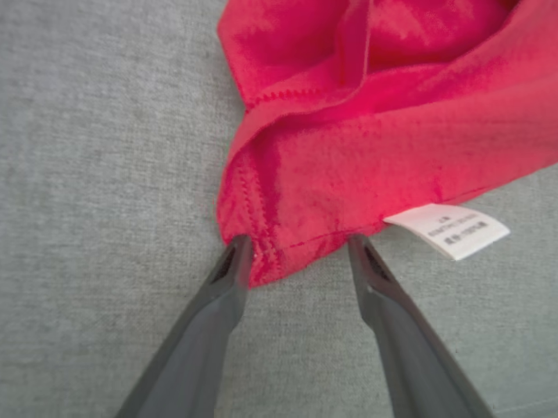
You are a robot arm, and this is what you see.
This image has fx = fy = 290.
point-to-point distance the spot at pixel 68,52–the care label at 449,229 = 0.14 m.
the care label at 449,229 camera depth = 0.09 m.
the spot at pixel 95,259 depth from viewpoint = 0.09 m.
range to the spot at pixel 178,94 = 0.10 m.
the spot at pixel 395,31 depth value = 0.10 m.
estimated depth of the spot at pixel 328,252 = 0.11 m.
